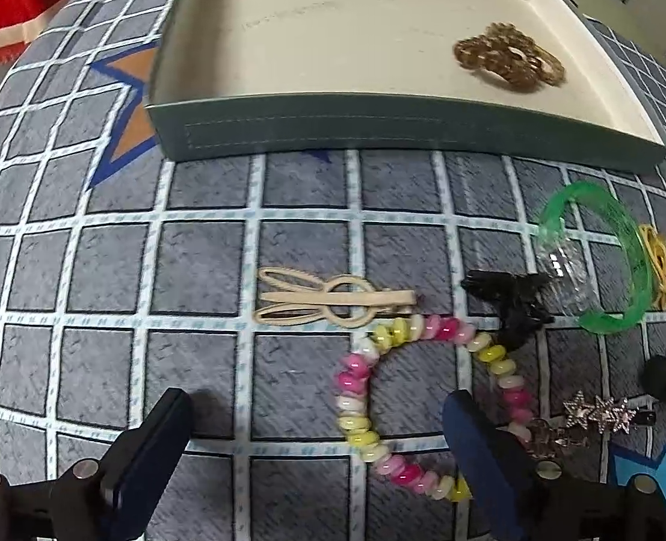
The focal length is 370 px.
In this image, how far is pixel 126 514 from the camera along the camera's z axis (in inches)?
2.29

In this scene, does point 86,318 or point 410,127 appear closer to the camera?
point 86,318

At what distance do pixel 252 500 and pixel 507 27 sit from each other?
305 mm

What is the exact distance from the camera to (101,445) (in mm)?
104

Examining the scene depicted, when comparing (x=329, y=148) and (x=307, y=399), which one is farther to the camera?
(x=329, y=148)

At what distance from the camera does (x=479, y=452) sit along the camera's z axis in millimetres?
83

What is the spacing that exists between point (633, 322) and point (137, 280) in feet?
0.716

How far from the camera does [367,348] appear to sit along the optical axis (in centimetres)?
12.5

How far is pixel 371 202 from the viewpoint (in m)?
0.147

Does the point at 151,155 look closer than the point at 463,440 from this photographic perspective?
No

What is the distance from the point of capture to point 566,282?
0.138 m

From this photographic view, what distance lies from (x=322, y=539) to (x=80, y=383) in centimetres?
10.5

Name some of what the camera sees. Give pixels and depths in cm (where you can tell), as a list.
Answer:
- checked cloth [30,268]: 12.3 cm
- tray [373,126]: 14.1 cm
- pink-and-yellow bead bracelet [410,394]
- black clip [509,295]: 13.2 cm
- beige hair clip [334,298]: 13.0 cm

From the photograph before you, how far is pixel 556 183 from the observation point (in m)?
0.166

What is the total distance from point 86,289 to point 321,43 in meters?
0.168

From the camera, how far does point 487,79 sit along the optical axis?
0.182m

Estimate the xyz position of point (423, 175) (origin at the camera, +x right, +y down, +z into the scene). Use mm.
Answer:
(39, -42, 155)

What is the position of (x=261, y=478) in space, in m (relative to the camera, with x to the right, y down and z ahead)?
(-0.023, 0.069, 0.108)
